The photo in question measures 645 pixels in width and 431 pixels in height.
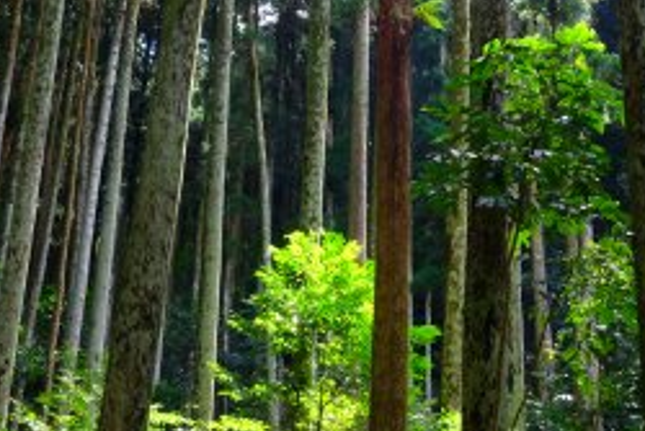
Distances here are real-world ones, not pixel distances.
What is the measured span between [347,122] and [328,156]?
5.08 feet

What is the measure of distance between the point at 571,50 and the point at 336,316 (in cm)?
485

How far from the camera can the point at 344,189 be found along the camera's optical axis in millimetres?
35910

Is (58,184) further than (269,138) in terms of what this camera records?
No

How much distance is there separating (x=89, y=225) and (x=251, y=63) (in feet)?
21.7

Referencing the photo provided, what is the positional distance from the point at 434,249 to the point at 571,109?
2588cm

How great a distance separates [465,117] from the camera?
262 inches

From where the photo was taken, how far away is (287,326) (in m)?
10.5

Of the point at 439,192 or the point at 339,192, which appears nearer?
the point at 439,192

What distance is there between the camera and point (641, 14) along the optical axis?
5.94m

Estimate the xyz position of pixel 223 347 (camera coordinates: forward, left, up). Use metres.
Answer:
(31.42, 3.23, -4.33)

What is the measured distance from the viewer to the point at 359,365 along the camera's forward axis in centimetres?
1083

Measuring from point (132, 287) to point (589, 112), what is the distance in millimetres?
3278

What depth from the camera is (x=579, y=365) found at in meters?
7.62

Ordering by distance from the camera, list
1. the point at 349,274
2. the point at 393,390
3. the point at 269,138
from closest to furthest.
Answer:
the point at 393,390 < the point at 349,274 < the point at 269,138

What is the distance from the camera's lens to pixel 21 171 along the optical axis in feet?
39.2

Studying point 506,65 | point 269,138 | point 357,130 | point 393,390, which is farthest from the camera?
point 269,138

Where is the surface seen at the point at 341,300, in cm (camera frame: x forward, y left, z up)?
(1046, -22, -94)

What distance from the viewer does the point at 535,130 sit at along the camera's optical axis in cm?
641

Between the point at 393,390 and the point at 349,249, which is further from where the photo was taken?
the point at 349,249

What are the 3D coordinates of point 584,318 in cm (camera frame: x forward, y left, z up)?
(776, -215, -85)

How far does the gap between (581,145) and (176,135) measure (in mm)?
2871

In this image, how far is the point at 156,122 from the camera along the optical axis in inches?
277
